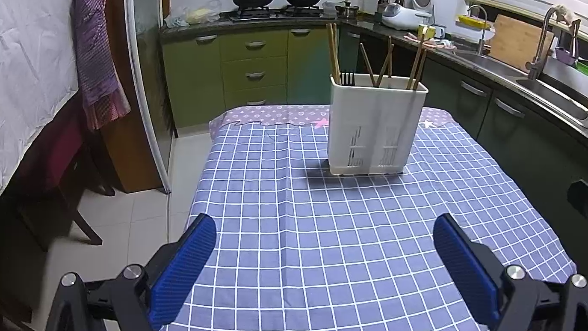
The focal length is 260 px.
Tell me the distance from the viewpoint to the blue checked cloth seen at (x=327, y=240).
Roughly 32.7cm

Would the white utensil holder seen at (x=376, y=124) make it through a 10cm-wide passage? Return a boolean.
False

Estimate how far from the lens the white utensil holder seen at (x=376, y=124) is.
Roughly 38.9cm

